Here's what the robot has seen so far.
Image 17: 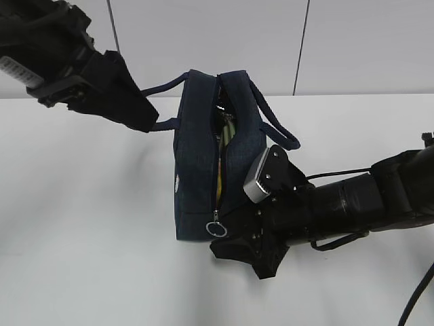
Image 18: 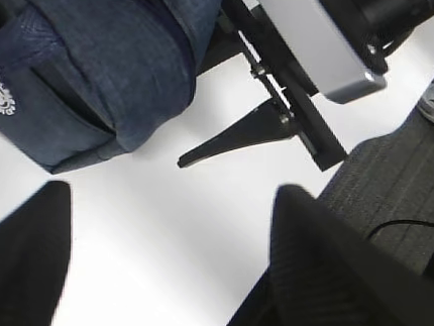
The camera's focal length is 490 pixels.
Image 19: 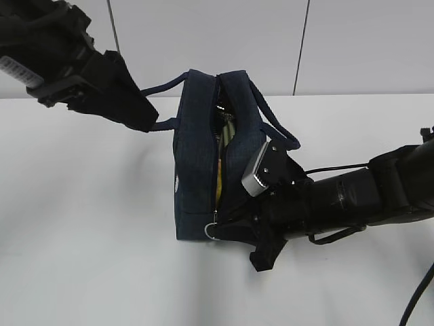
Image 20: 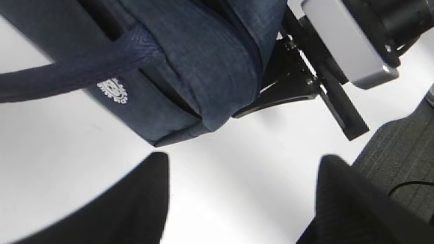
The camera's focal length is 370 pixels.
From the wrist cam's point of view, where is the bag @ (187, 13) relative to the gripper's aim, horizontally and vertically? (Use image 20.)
left: 0.029 meters; up: 0.043 meters
